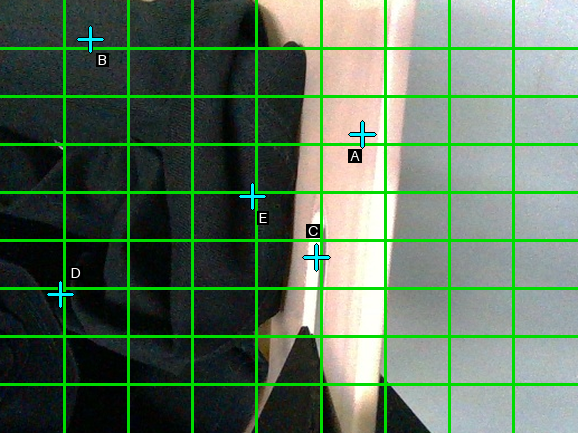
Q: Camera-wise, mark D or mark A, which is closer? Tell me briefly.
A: mark A
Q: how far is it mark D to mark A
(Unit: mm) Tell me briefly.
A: About 160 millimeters, straight-line.
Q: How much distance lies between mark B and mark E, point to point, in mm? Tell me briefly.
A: 90 millimeters or so.
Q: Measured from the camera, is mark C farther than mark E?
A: nope
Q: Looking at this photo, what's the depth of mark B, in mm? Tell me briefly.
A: Mark B sits about 163 millimeters away.
